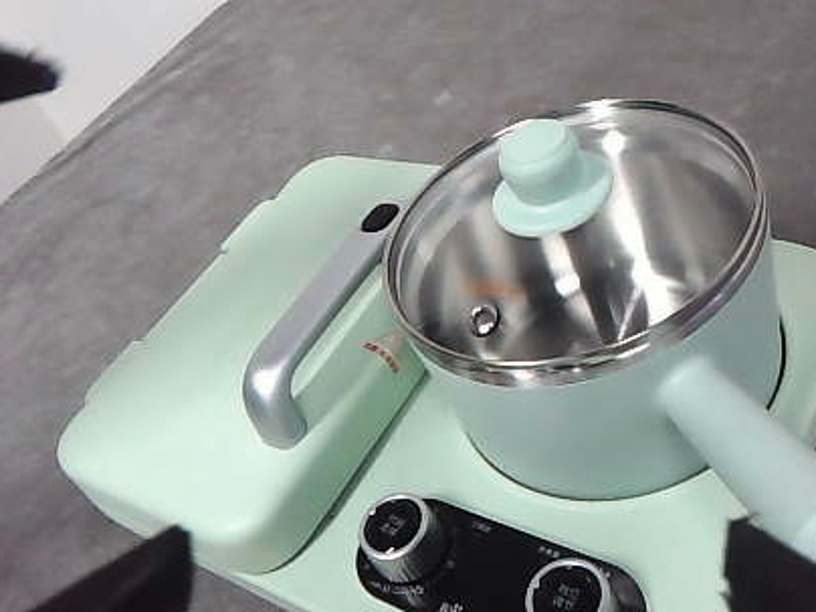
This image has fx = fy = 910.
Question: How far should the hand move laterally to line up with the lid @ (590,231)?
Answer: That's 5.1cm right.

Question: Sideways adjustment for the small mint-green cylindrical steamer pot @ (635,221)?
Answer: Just about 6.9cm right.

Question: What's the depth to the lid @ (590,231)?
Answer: That's 34.9cm.

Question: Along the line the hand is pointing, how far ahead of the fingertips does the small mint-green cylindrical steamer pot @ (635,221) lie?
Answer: Around 24.2cm to go.

